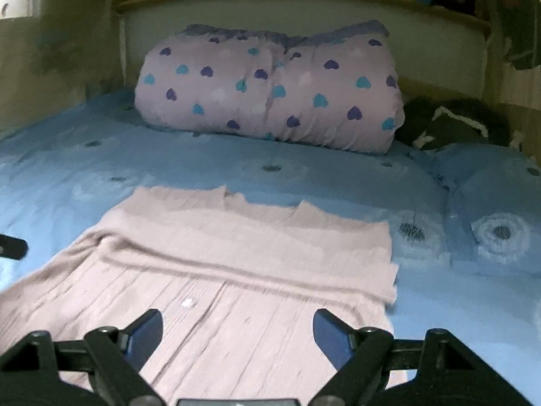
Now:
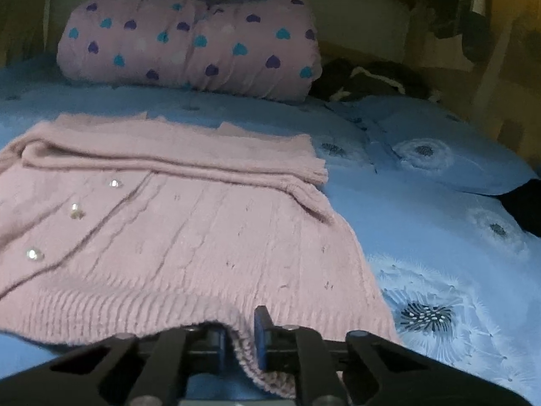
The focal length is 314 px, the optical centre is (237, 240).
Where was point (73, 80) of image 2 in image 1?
[154, 125]
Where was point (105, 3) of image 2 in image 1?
[179, 47]
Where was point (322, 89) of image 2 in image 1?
[405, 132]
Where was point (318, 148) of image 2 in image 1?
[396, 233]
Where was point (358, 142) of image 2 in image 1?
[438, 213]
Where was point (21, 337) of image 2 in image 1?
out of view
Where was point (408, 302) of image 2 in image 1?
out of view
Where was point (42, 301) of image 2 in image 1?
out of view
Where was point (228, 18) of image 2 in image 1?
[306, 65]
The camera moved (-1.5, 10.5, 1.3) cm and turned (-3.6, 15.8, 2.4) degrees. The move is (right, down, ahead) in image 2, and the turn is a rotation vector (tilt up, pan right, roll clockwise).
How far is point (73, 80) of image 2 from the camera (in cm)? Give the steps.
Match in image 1: (154, 125)
Lens distortion: too large to triangulate
Depth by eye ≈ 87.8 cm
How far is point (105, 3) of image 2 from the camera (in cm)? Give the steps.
Match in image 1: (179, 47)
Lens distortion: too large to triangulate
Depth by eye ≈ 75.0 cm
